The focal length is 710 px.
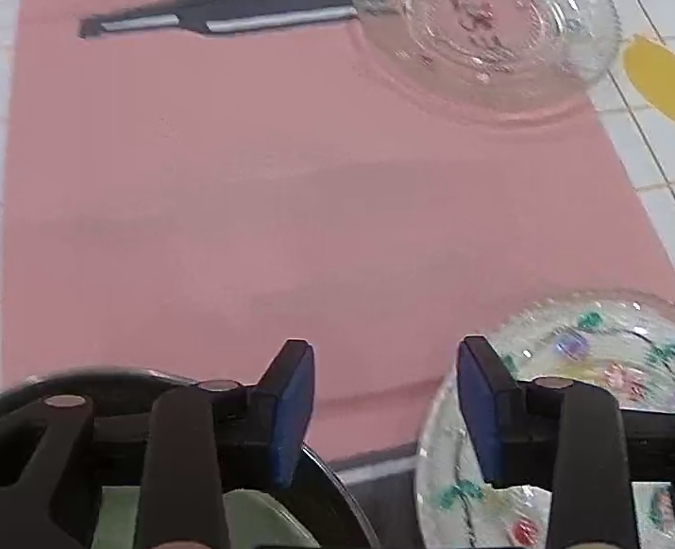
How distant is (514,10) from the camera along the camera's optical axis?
356mm

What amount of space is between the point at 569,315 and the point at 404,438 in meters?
0.080

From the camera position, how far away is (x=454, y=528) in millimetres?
226

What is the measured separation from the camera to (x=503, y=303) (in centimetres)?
28.1

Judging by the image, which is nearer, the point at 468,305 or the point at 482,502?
the point at 482,502

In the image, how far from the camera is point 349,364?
0.266 m

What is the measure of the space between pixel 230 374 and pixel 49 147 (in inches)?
5.37

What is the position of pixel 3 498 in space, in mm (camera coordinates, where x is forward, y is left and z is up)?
(70, 37, -26)

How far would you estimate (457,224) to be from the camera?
0.971 ft

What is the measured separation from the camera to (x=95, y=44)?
0.330m

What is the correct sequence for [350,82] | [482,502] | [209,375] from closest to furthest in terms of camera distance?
[482,502]
[209,375]
[350,82]

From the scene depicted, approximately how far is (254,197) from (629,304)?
0.162 meters

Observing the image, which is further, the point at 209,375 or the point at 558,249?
the point at 558,249

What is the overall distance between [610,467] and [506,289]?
8.22 inches

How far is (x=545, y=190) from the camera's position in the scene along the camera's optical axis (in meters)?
0.306

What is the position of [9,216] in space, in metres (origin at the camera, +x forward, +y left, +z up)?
(0.284, 0.143, 0.022)

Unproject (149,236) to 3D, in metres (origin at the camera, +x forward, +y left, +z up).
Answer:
(0.285, 0.078, 0.014)

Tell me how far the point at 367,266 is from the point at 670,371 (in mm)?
130

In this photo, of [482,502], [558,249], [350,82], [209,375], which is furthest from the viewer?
[350,82]

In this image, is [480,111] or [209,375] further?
[480,111]

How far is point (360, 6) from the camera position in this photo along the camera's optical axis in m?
0.349

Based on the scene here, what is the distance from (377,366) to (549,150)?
134mm

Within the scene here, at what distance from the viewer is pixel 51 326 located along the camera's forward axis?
26.4cm
